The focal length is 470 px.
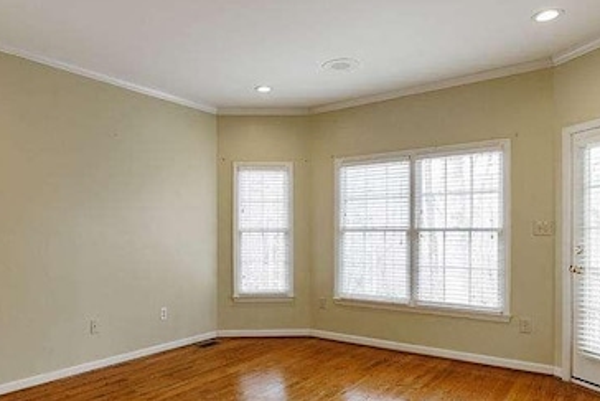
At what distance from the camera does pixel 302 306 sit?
5.61 m

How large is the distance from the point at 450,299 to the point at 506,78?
2.11 meters

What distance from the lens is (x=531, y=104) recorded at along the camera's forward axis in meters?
4.52

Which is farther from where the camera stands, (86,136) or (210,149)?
(210,149)

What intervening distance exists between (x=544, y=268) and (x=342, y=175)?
218 cm

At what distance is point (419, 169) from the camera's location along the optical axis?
507 centimetres

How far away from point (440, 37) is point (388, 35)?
0.41 metres

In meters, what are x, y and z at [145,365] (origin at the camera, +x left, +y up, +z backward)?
(1.46, -1.55, -4.22)

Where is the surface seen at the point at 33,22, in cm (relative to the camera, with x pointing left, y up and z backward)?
(187, 124, -319)

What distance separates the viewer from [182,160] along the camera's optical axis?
5119 mm

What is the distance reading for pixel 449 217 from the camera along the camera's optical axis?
489 cm

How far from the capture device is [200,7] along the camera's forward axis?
3122 mm

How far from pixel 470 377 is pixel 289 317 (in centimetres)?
210

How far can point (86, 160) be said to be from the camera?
13.4 ft

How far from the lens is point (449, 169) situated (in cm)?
493

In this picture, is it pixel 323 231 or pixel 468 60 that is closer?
pixel 468 60

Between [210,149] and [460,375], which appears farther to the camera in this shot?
[210,149]

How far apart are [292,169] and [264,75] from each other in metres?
1.45

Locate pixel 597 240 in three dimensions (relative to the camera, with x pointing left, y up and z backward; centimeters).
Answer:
(-224, -32, -394)

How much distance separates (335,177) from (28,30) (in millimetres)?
3397

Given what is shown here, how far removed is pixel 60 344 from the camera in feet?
12.3

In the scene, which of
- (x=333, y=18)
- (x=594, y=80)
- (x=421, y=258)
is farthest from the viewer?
(x=421, y=258)

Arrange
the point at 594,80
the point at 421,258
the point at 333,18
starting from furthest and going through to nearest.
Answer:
the point at 421,258
the point at 594,80
the point at 333,18
